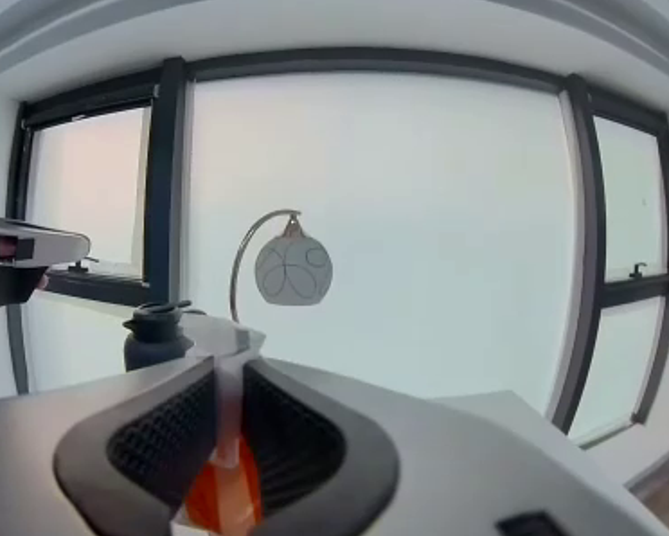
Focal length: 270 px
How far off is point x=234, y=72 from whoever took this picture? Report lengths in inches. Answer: 31.3 in
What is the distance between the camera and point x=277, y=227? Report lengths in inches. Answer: 35.2 in
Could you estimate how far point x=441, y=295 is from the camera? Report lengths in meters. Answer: 0.995 m
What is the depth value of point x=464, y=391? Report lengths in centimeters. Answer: 105.7 cm
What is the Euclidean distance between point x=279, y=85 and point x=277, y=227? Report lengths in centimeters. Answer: 52.6 cm
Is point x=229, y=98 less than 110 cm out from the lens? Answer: yes
